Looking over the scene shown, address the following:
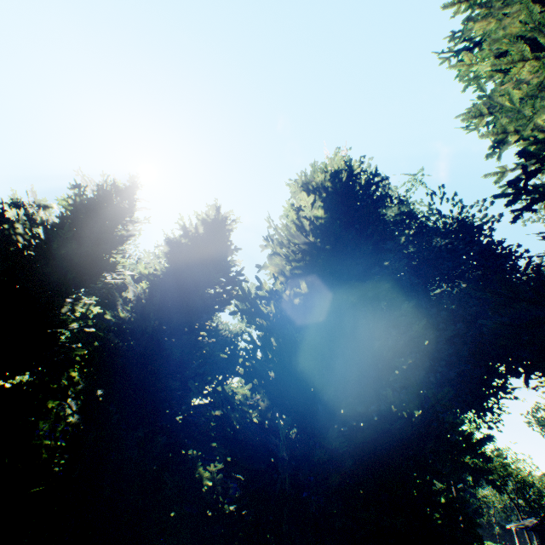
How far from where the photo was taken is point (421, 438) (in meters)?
4.99

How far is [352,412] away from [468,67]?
1202 cm

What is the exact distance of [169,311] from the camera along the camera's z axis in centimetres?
917

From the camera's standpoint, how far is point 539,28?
16.7 ft

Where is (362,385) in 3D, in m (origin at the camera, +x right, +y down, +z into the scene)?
(2.28, 2.87, 6.93)

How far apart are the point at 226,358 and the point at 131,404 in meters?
27.8

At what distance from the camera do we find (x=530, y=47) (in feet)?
26.8

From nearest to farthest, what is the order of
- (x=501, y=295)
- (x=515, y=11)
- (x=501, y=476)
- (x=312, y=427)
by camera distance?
(x=501, y=295) → (x=312, y=427) → (x=515, y=11) → (x=501, y=476)

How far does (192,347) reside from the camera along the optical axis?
7.72 meters

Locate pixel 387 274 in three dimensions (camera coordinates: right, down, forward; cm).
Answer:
(347, 6, 825)

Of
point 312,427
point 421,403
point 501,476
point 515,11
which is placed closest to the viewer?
point 421,403

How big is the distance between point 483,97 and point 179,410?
12733 mm

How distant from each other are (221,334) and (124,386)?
2754 centimetres

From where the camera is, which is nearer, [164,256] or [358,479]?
[358,479]

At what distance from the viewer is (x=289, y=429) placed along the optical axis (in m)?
6.62

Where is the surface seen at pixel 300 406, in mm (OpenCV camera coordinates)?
(673, 3263, 6629)

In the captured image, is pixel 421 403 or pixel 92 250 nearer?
pixel 421 403

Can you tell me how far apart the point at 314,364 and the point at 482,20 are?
468 inches

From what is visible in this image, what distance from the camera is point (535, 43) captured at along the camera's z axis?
7996 millimetres

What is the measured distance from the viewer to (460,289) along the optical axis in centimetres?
2017

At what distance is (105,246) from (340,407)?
11090 millimetres

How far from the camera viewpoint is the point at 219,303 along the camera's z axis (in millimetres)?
10062

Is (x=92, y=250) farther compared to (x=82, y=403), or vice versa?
(x=92, y=250)
